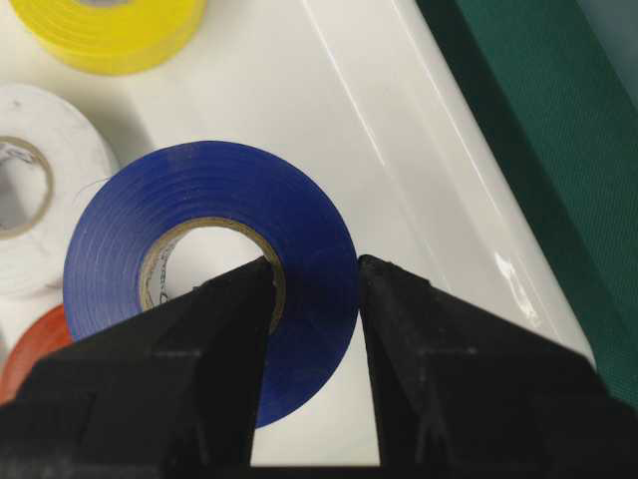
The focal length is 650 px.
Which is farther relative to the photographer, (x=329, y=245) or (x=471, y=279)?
(x=471, y=279)

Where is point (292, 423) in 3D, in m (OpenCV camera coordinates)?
(-0.008, 0.066, 0.245)

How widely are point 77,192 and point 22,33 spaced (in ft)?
0.249

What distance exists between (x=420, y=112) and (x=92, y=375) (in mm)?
192

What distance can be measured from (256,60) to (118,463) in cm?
21.0

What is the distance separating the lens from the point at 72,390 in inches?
3.17

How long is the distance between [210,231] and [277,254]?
0.376ft

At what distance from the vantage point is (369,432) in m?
0.247

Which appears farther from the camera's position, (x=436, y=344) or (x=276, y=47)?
(x=276, y=47)

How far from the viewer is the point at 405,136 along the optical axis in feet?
0.834

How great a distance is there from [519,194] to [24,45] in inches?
8.15

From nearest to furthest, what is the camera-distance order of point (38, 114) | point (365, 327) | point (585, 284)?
point (365, 327) < point (38, 114) < point (585, 284)

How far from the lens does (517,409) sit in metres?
0.078

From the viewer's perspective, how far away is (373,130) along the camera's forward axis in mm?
260

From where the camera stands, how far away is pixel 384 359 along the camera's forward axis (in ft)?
0.417

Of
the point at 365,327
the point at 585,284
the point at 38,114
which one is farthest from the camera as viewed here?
the point at 585,284

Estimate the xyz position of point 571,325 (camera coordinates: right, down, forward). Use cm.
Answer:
(8.5, 2.5, 21.4)

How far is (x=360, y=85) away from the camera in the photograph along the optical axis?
261 mm

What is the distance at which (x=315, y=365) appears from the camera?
0.144 meters

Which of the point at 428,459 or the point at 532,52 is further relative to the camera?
the point at 532,52

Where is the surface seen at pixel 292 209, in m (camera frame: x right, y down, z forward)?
(-0.005, -0.009, 0.142)

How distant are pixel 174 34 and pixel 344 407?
155mm

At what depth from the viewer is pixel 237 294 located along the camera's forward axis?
11.7 centimetres
